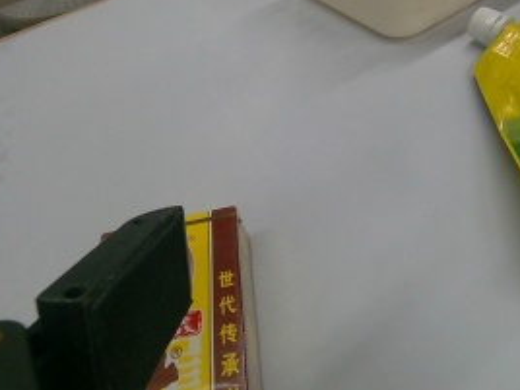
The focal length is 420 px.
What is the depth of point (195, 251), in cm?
16.8
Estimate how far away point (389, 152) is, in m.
0.221
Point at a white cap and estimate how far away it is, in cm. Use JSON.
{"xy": [487, 22], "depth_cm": 25.6}
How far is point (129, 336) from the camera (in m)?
0.071
